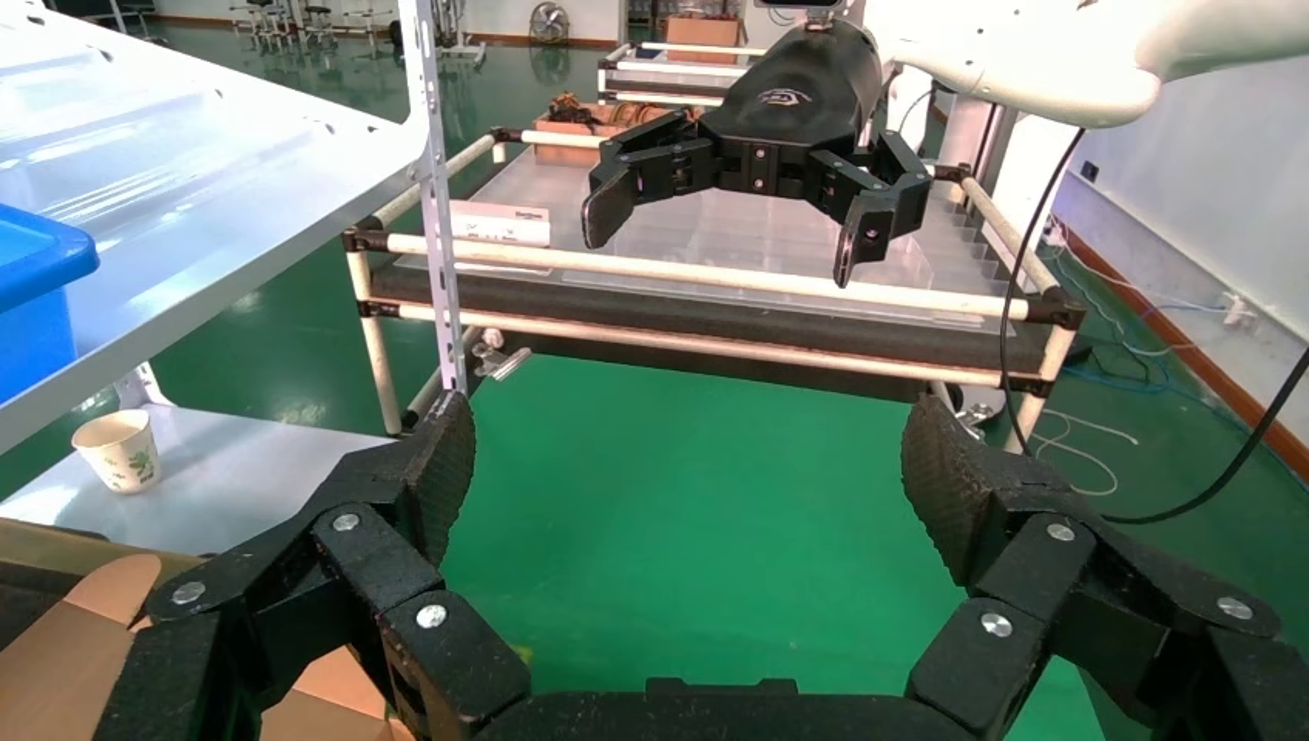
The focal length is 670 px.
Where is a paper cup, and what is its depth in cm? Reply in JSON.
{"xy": [116, 439], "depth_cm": 76.5}
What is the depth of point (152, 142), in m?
0.54
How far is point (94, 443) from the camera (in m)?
0.76
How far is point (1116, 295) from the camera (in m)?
2.85
